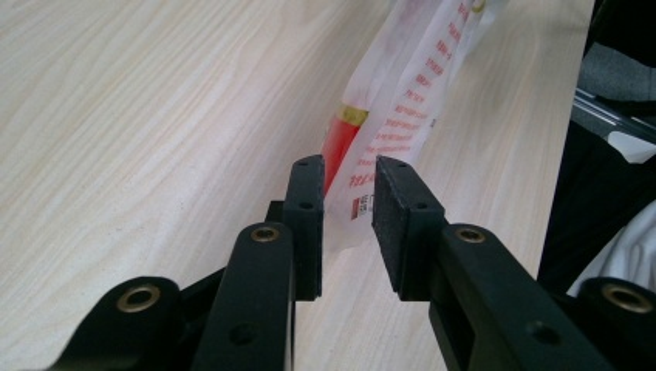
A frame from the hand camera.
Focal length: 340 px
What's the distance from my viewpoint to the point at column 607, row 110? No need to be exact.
1.16 m
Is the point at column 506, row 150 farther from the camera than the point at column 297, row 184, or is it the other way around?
the point at column 506, row 150
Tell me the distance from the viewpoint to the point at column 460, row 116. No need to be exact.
0.27 m
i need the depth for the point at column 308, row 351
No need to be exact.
0.19 m
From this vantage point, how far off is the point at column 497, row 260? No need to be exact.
0.06 m
